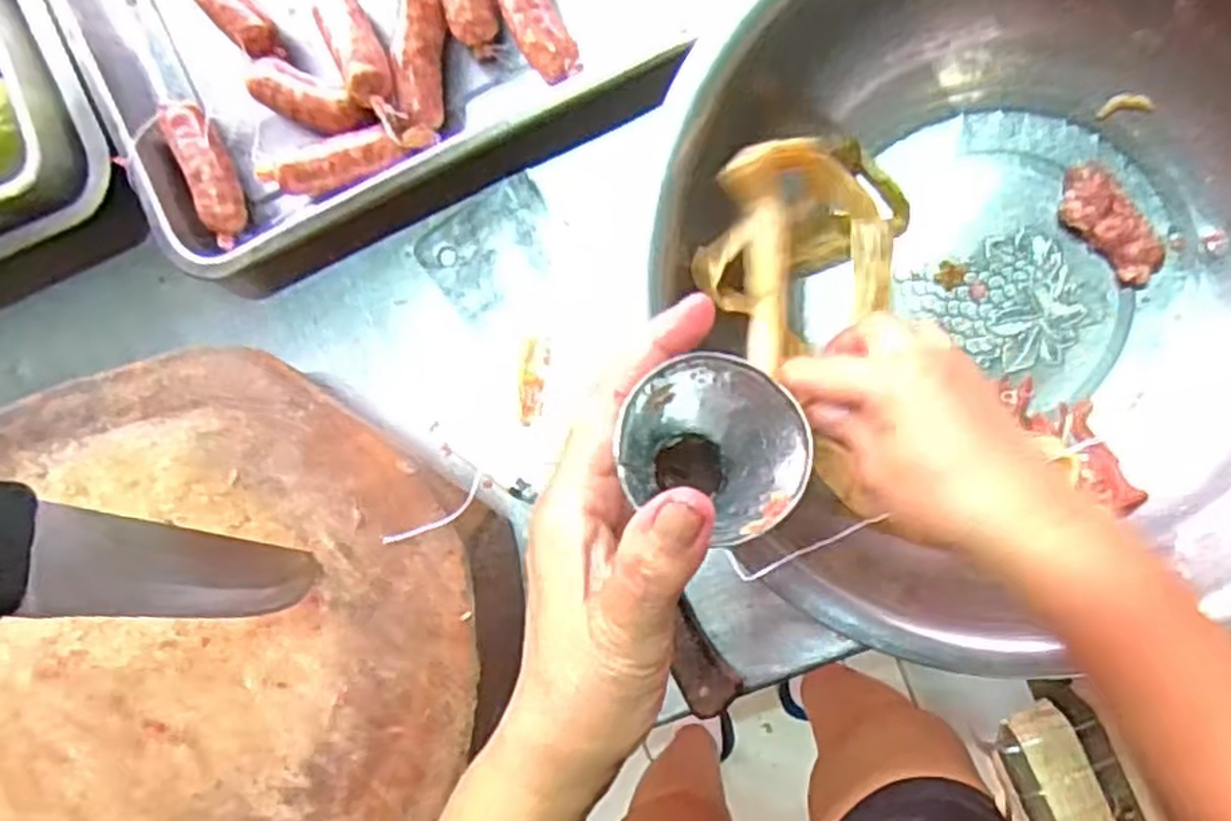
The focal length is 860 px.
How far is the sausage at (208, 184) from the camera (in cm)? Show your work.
Endpoints: (170, 101), (234, 245)
True span ≈ 10.0 cm
Span in the image = sqrt((234 - 170)^2 + (245 - 101)^2) = 158 px
Depth = focal length * true span / span in the image = 860 * 10.0 / 158 = 54.4 cm
